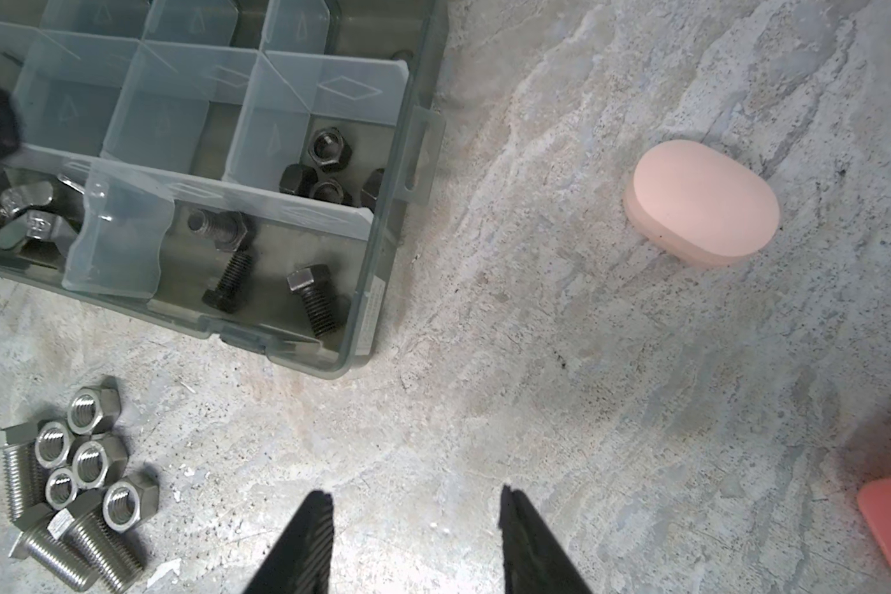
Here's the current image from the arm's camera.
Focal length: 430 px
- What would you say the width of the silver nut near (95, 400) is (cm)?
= 2.9
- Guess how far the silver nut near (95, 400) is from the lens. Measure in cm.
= 24.2
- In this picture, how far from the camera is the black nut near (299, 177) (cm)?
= 23.1
